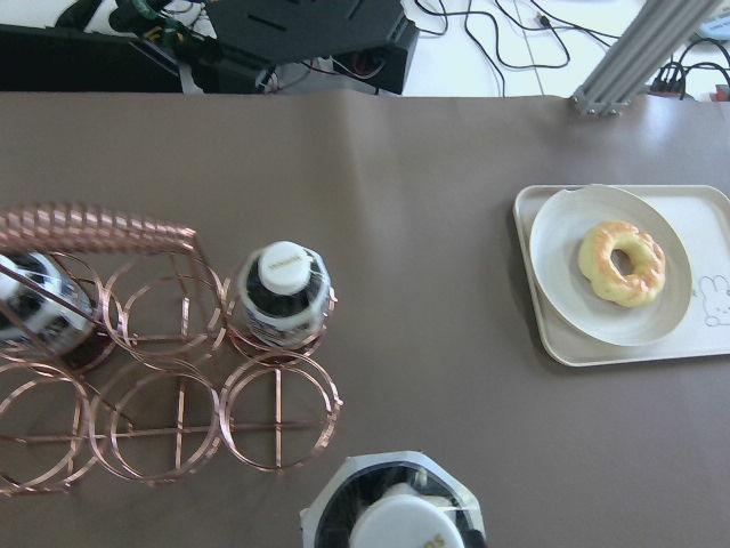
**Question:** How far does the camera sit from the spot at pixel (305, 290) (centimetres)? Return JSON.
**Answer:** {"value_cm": 41.1}

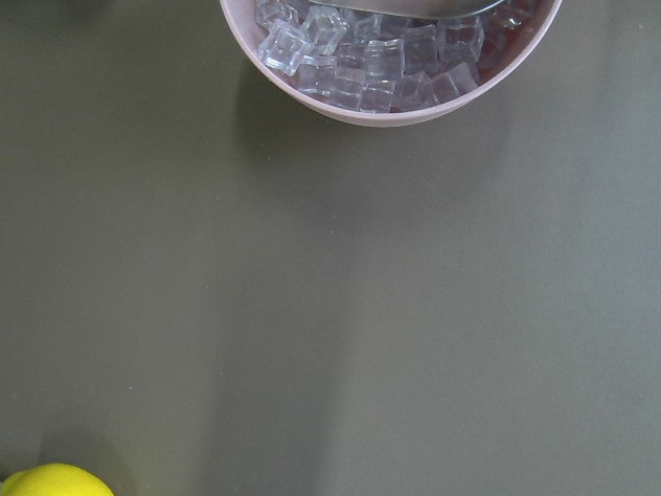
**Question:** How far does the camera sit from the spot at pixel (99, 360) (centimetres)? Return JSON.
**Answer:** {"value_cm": 37.1}

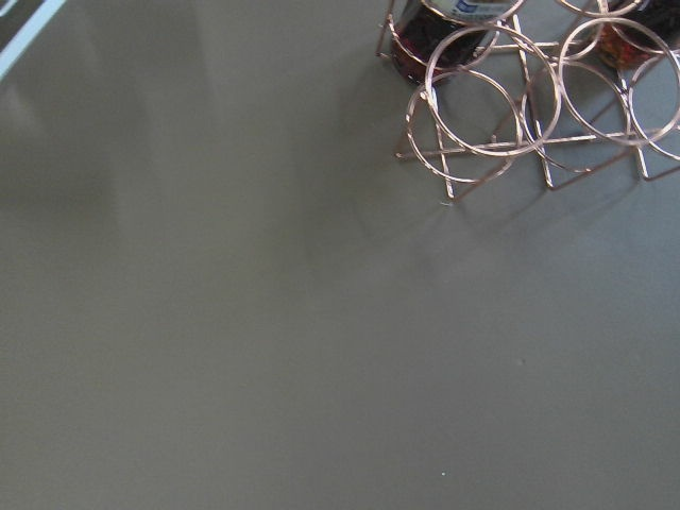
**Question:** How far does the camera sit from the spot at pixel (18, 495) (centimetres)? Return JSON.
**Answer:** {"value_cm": 35.9}

